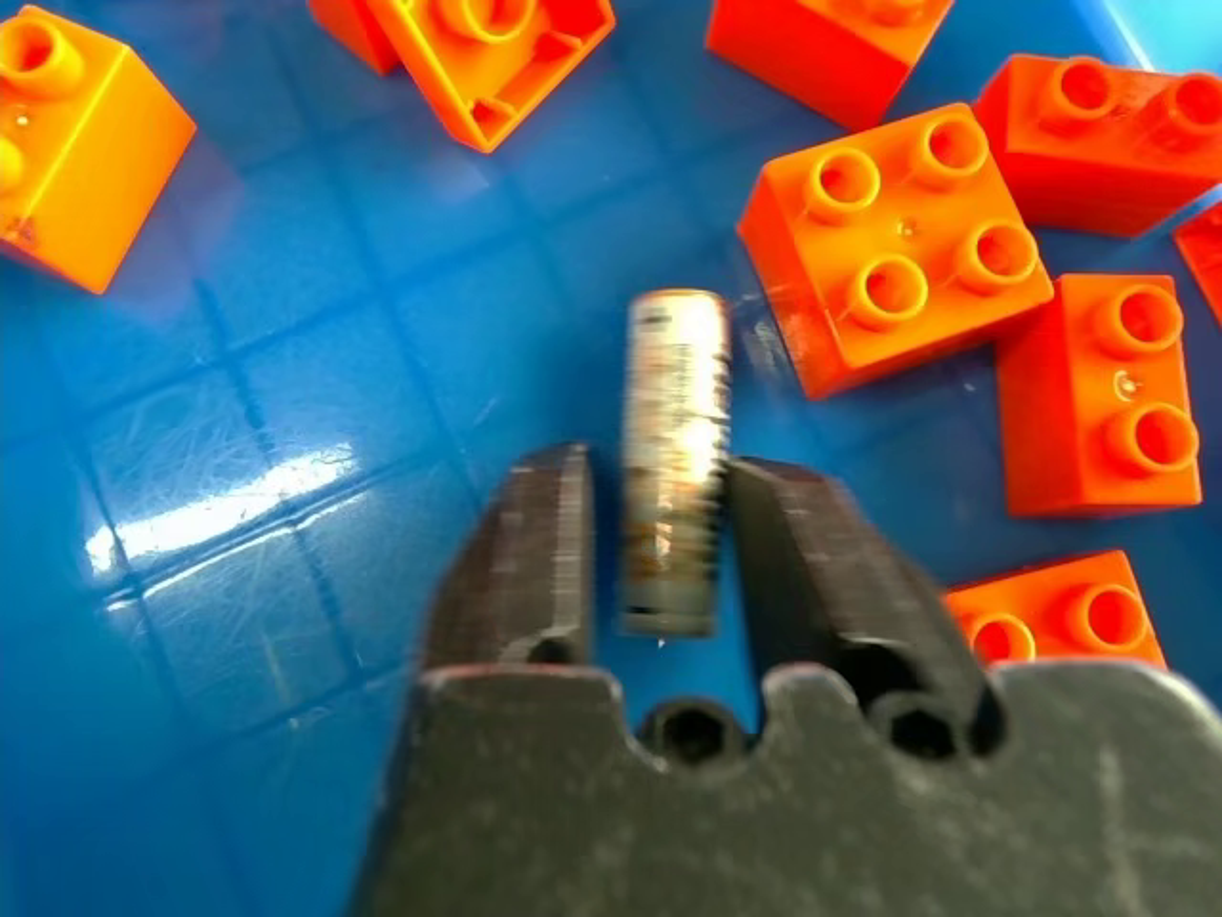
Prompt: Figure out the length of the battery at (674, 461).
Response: 0.05 metres.

